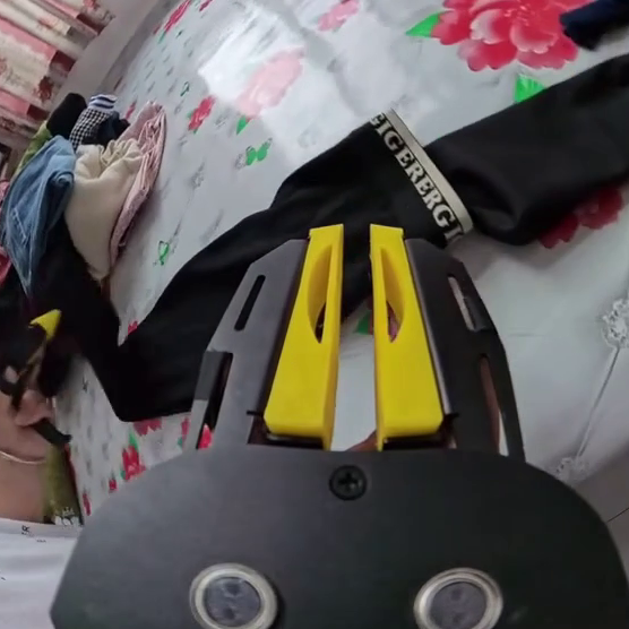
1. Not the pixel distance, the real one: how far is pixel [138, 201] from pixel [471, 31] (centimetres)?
71.7 cm
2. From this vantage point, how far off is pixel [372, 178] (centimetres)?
30.1 cm
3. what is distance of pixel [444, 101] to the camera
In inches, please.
11.1 in
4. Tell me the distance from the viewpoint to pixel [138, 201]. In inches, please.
24.8 in
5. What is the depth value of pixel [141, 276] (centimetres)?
64.7 cm
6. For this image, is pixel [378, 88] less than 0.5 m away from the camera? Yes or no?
yes
